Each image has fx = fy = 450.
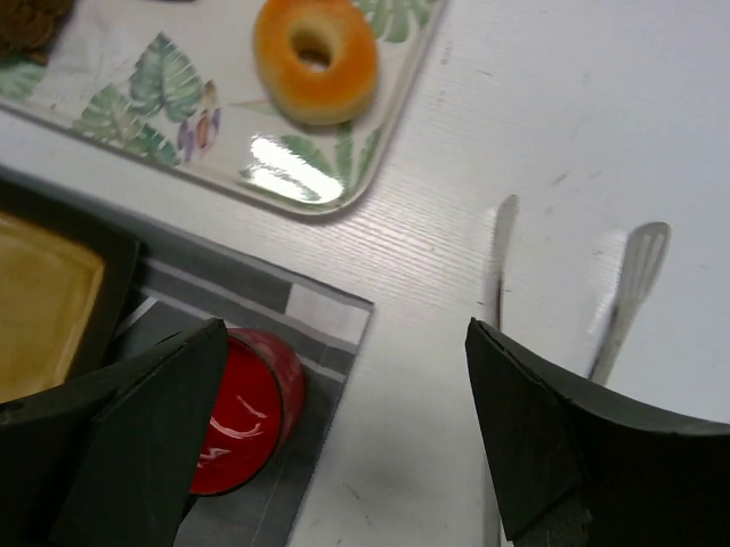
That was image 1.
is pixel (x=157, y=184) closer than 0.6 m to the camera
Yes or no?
yes
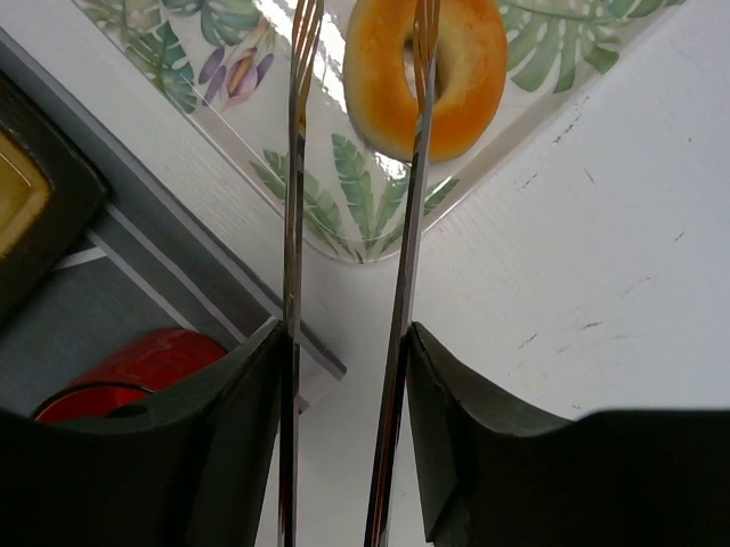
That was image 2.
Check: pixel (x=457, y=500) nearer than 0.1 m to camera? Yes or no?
yes
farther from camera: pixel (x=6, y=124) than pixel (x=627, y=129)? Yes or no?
no
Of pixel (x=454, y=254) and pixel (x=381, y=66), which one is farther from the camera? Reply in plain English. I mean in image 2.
The farther one is pixel (x=454, y=254).
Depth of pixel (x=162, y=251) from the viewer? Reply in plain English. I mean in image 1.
0.321 m from the camera.
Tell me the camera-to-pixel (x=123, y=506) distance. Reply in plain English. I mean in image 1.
Approximately 0.086 m.
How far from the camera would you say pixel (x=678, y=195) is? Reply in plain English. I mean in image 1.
About 0.323 m from the camera.
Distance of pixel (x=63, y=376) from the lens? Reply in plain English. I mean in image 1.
Roughly 0.313 m from the viewpoint.
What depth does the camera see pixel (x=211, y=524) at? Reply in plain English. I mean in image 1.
Close to 0.309 m.
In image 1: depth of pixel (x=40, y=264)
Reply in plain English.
Estimated at 0.324 m.
